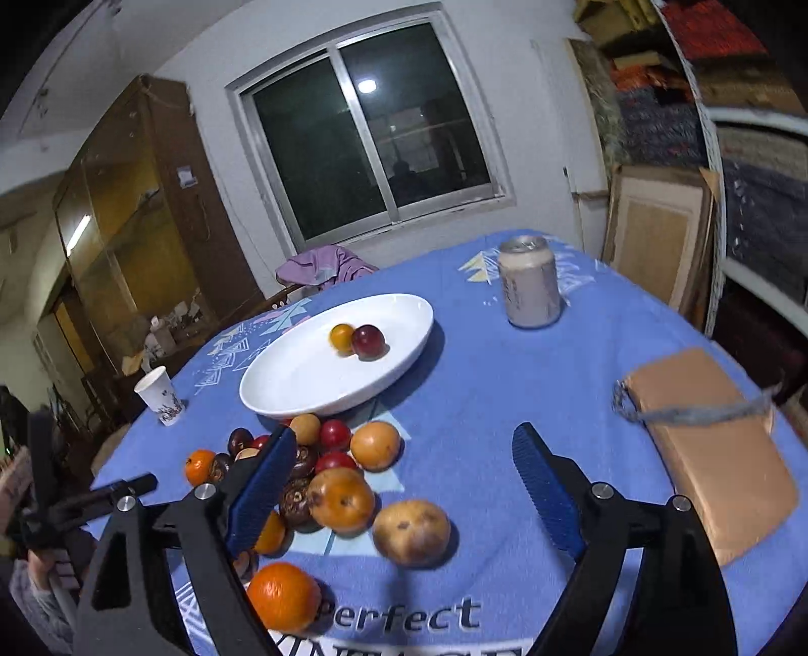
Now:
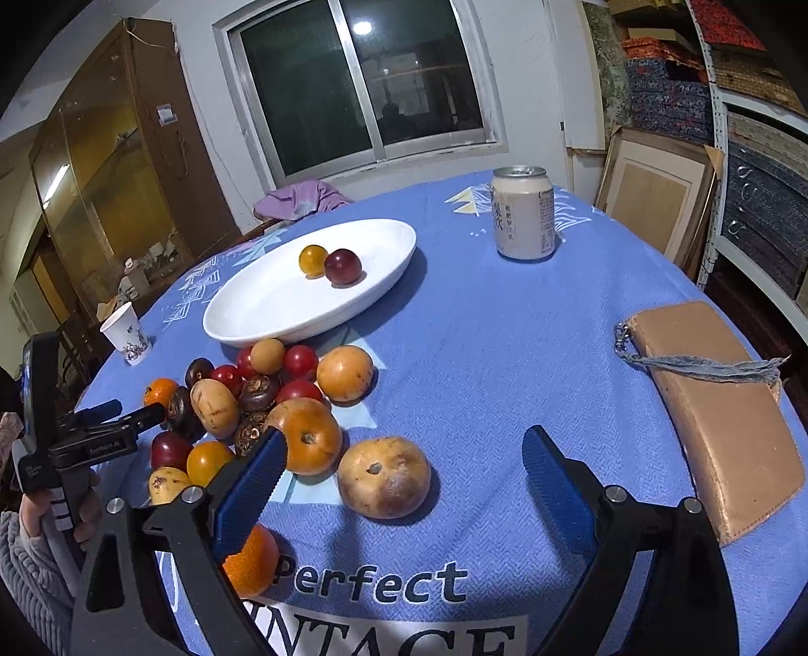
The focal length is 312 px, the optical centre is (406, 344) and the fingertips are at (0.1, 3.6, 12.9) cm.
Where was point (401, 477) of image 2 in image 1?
[426, 531]
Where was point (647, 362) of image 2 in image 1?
[641, 416]
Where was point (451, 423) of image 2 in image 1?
[468, 485]
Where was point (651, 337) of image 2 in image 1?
[645, 393]
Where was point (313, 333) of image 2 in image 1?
[345, 407]
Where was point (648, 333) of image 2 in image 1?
[643, 389]
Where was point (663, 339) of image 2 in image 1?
[657, 392]
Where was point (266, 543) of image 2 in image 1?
[309, 587]
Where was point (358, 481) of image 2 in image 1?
[390, 535]
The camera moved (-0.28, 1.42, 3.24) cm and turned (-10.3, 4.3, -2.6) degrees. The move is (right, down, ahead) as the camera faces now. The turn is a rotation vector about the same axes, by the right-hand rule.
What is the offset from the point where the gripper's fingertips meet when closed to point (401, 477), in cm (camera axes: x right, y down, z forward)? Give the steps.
Match in image 1: (426, 531)
Lens distortion: too large to triangulate
Depth by eye: about 12.7 cm
Right of the camera: about -0.2 cm
Down from the camera: about 5.8 cm
From the fingertips = (right, down, depth) - fingertips = (-0.2, 5.8, 12.7) - (0.1, 3.6, 12.9) = (-0.3, 2.2, -0.2) cm
Between the fingers? no
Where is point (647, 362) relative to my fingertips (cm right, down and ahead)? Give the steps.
Match in image 1: (641, 416)
Lens distortion: significant, but it mostly cancels in the depth
With the camera's turn undone = (641, 416) rotated by (10.3, -4.3, 2.6) degrees = (599, 366)
Disparity in x = 599 - 647 = -48 px
Pixels from centre = 599 - 406 = 193 px
Depth = (focal length * move right - pixels from centre * move ahead) / disparity = (312 * (-0.28) - 193 * 3.24) / (-48) = (-87.36 - 625.32) / (-48) = -712.68 / (-48) = 14.8 cm
Right of the camera: about 14.7 cm
Down from the camera: about 1.1 cm
From the fingertips = (right, down, depth) - fingertips = (14.7, 1.1, 14.8) - (0.1, 3.6, 12.9) = (14.6, -2.5, 1.9) cm
Between the fingers? no
